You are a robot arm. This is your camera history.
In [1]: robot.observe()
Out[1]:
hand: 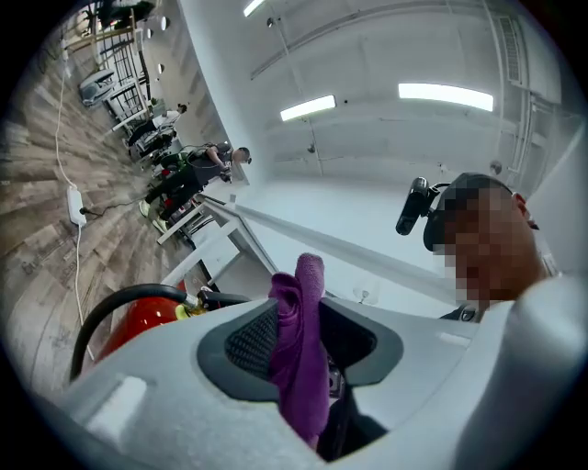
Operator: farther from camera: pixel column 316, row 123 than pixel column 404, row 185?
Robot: yes
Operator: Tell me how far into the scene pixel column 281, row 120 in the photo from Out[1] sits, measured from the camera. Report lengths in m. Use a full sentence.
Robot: The depth at pixel column 281, row 120 in the photo from Out[1] is 2.71m.
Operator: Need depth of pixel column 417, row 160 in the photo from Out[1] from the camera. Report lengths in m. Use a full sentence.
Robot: As far as I can tell, pixel column 417, row 160 in the photo from Out[1] is 1.63m from the camera.
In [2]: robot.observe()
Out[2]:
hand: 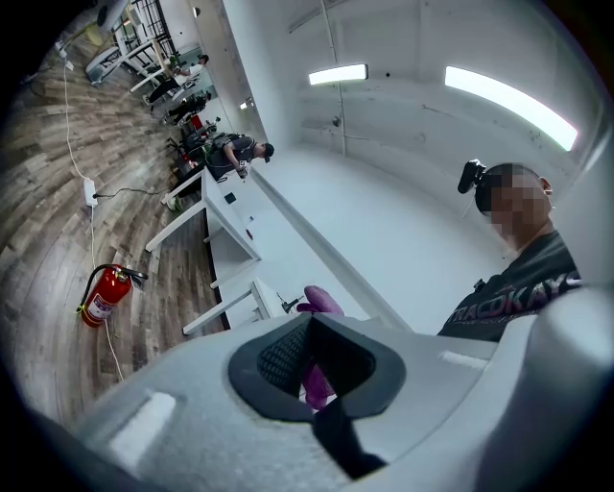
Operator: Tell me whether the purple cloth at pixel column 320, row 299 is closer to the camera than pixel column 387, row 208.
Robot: yes
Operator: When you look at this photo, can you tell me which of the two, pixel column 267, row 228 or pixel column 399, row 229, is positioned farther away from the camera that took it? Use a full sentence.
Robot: Comparing pixel column 399, row 229 and pixel column 267, row 228, the more distant object is pixel column 267, row 228.
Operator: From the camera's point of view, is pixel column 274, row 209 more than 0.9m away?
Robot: yes
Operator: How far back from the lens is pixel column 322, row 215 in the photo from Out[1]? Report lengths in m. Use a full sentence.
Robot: Pixel column 322, row 215 in the photo from Out[1] sits 1.97m from the camera.
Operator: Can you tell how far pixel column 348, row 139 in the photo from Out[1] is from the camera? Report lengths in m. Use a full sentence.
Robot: The estimated depth of pixel column 348, row 139 in the photo from Out[1] from the camera is 2.21m.
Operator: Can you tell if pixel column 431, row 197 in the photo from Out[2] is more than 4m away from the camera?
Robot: no
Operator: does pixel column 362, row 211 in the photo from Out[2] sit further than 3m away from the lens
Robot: no
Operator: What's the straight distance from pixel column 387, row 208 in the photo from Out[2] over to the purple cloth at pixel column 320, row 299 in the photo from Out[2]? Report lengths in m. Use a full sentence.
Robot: The distance separating pixel column 387, row 208 in the photo from Out[2] and the purple cloth at pixel column 320, row 299 in the photo from Out[2] is roughly 1.78m.
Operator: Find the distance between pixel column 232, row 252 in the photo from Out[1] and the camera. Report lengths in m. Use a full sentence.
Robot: Pixel column 232, row 252 in the photo from Out[1] has a depth from the camera of 2.13m.
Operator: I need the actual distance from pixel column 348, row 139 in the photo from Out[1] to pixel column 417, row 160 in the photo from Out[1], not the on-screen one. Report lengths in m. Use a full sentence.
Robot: As the crow flies, pixel column 348, row 139 in the photo from Out[1] to pixel column 417, row 160 in the photo from Out[1] is 1.25m.
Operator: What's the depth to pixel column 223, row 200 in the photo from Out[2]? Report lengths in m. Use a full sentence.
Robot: The z-distance from the camera to pixel column 223, row 200 in the photo from Out[2] is 1.46m.
